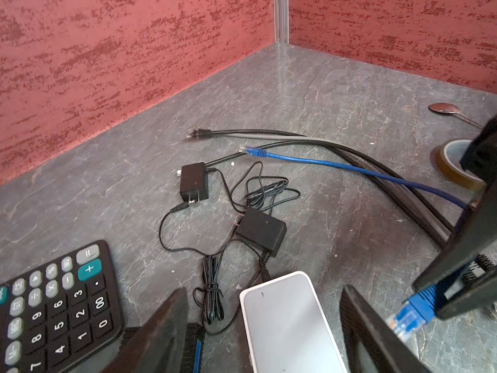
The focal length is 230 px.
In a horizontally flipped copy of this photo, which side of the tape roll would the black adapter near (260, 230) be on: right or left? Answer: right
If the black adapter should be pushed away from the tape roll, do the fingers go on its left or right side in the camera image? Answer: right
